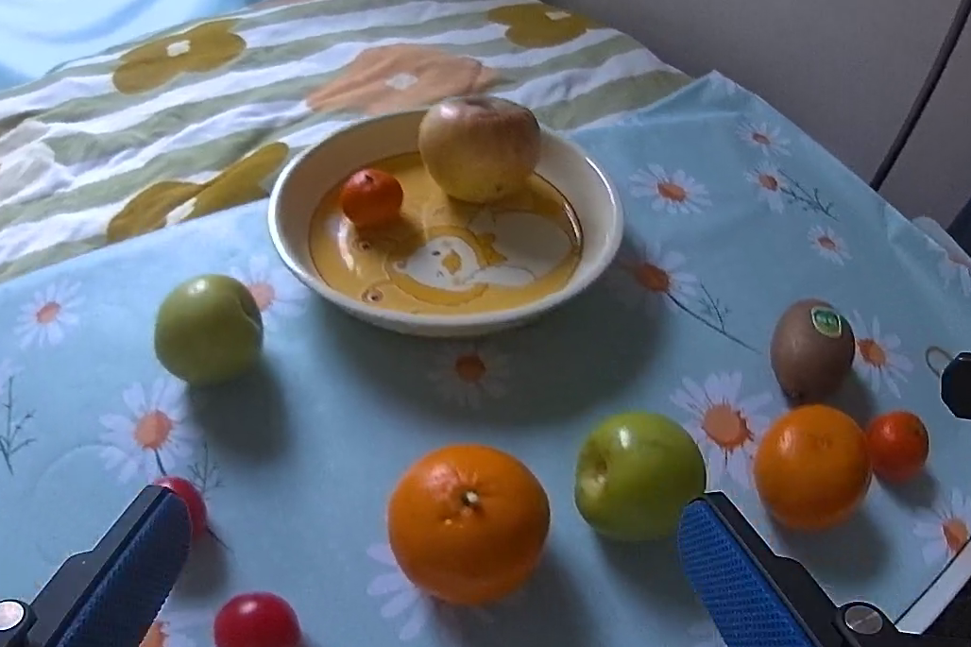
**Depth reading at the green apple seen at (638, 463) in cm? Format: JSON**
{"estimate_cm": 20.2}

**Of the glossy ceramic bowl seen at (381, 139) and the tangerine seen at (469, 518), which is a longer way from the camera? Format: JSON**
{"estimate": "glossy ceramic bowl"}

**the tangerine seen at (469, 518), width
I need it in cm. Format: JSON**
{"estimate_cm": 5.8}

